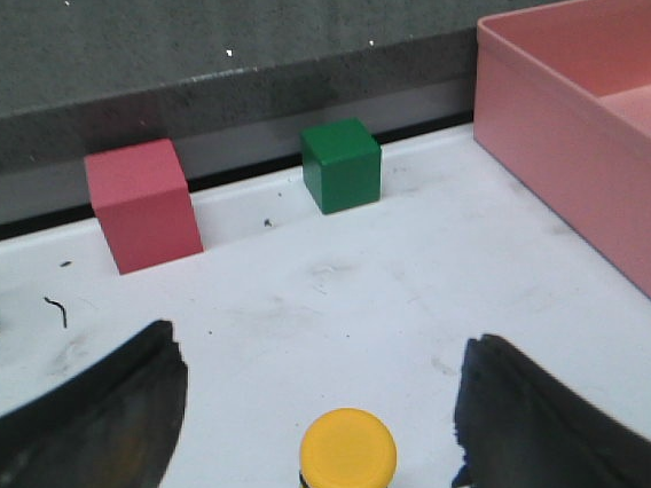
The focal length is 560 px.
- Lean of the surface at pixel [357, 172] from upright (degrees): 2 degrees
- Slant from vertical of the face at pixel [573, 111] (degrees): 4 degrees
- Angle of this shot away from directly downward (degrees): 47 degrees
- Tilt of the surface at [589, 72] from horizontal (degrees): 89 degrees
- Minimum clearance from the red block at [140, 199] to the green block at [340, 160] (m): 0.091m
